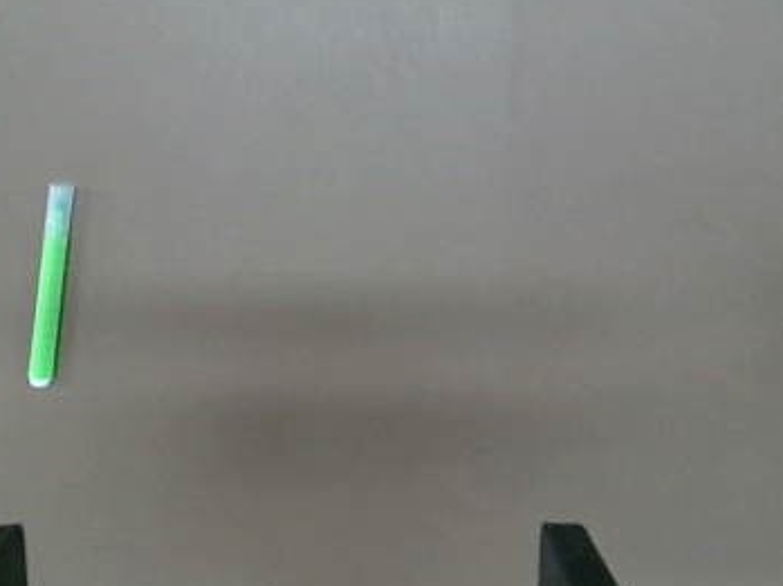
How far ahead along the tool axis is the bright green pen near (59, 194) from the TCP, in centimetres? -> about 39.4 cm
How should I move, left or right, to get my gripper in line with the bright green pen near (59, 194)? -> left
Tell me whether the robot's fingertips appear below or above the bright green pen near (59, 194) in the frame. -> below
